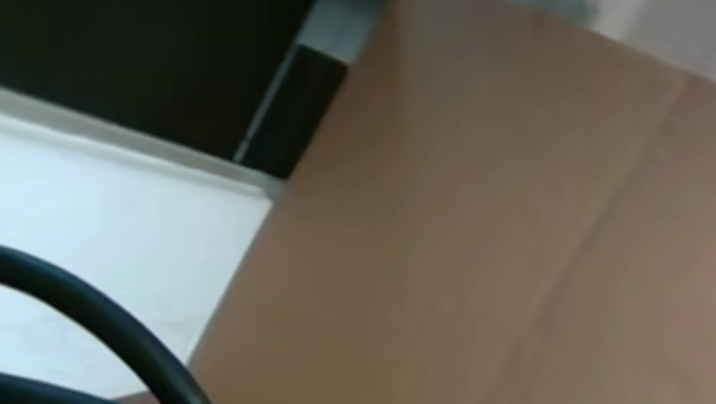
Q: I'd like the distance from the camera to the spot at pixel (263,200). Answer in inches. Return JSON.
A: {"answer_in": 41.9}
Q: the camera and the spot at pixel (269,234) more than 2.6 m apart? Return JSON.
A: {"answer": false}
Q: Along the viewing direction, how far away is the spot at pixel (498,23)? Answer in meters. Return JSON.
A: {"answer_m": 1.021}
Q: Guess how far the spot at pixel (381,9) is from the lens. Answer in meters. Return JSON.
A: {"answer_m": 1.139}
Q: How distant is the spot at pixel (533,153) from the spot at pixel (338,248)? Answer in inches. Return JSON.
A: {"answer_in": 12.1}
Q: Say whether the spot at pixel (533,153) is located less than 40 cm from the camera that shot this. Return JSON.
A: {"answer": false}
